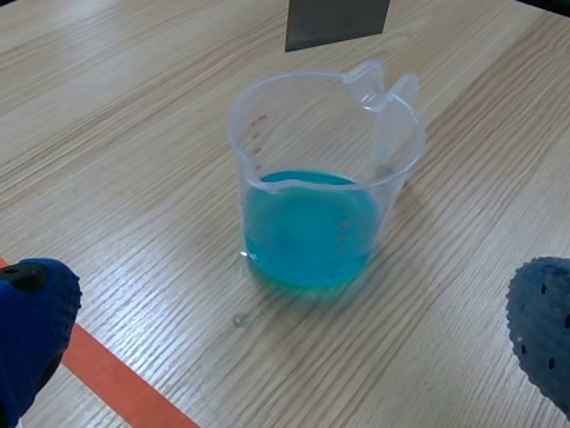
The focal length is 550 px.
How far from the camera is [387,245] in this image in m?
0.328

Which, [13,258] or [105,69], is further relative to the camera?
[105,69]

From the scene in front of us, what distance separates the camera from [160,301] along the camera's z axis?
0.289 m

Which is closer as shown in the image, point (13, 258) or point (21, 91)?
point (13, 258)

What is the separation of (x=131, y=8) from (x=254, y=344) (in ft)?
1.252

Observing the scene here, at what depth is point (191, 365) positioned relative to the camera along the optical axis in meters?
0.263

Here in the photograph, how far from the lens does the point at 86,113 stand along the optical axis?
40.2 cm

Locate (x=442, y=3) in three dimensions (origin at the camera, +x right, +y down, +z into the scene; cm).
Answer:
(15.4, -20.6, 55.9)

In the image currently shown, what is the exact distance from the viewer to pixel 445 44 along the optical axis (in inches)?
19.79

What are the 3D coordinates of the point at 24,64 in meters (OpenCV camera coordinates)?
(-0.216, -0.124, 0.445)

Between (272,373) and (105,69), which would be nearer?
(272,373)

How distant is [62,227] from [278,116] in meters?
0.146

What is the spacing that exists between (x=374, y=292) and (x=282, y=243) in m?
0.065

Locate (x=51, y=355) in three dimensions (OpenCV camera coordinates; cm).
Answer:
(-4.4, 2.7, 9.9)

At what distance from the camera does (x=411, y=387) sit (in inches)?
10.38

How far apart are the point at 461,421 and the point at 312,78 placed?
0.614 ft

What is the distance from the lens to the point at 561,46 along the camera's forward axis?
51.3 cm

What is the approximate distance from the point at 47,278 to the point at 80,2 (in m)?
0.507

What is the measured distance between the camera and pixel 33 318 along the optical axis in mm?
91

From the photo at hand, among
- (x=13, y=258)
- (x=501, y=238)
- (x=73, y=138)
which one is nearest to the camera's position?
(x=13, y=258)

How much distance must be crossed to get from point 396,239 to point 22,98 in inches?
11.76

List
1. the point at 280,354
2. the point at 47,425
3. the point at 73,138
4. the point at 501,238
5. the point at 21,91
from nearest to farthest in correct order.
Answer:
the point at 47,425 → the point at 280,354 → the point at 501,238 → the point at 73,138 → the point at 21,91

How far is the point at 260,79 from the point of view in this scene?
1.470ft
